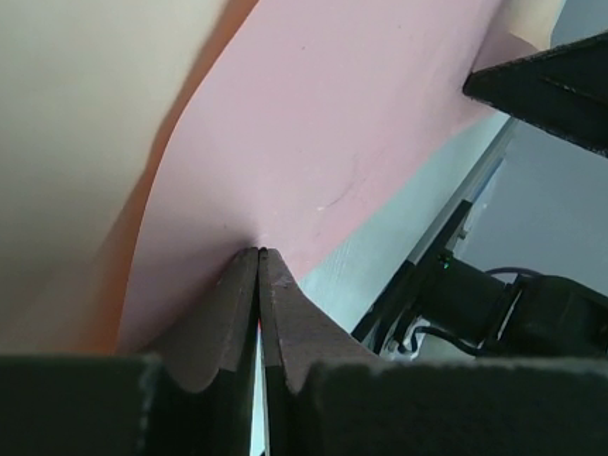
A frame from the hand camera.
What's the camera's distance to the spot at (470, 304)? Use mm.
Estimated at 476 mm.
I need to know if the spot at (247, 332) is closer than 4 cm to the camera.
no
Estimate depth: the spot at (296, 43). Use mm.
The depth is 122 mm.
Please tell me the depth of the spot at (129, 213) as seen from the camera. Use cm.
It's 9.9 cm away.
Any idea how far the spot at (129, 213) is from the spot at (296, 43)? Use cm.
My estimate is 5.5 cm.
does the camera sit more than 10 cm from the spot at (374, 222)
yes
